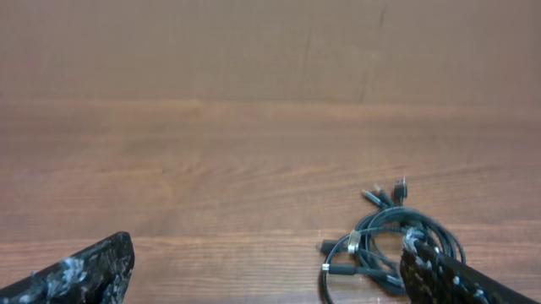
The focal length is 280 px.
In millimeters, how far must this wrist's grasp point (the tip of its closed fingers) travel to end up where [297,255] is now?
206

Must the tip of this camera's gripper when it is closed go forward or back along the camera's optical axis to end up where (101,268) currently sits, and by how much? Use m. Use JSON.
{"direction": "back", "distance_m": 0.017}

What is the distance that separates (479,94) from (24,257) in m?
0.894

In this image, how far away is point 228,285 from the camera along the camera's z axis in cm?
25.4

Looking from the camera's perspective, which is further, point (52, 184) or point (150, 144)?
point (150, 144)

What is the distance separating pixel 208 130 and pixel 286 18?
0.269 m

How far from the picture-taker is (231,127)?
0.506 meters

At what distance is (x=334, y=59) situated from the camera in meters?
0.590

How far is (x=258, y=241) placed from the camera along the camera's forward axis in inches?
11.72

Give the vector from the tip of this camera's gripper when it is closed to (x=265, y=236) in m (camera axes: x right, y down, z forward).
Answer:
(-0.006, 0.059, 0.207)

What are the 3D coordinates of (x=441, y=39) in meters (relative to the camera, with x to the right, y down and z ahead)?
(0.370, -0.246, 0.592)

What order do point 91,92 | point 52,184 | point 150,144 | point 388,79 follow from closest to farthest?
1. point 52,184
2. point 150,144
3. point 91,92
4. point 388,79

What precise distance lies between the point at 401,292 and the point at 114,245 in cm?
26.2

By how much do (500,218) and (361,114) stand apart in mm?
309

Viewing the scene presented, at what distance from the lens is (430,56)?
1.998 ft

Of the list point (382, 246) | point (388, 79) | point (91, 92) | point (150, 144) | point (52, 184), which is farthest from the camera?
point (388, 79)

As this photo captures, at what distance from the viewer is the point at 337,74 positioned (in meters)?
0.610

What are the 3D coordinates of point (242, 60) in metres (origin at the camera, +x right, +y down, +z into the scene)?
(-0.061, -0.192, 0.571)

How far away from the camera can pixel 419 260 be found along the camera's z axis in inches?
3.34

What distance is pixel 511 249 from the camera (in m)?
0.307

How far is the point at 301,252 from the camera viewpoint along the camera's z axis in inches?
11.35

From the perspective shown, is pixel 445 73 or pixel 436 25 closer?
pixel 436 25

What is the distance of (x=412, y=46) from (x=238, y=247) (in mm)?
564

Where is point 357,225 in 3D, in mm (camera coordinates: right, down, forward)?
(94, 80, 299)

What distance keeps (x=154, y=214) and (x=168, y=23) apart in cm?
38.0

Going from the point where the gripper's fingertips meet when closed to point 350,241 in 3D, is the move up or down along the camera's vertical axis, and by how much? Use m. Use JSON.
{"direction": "down", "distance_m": 0.058}
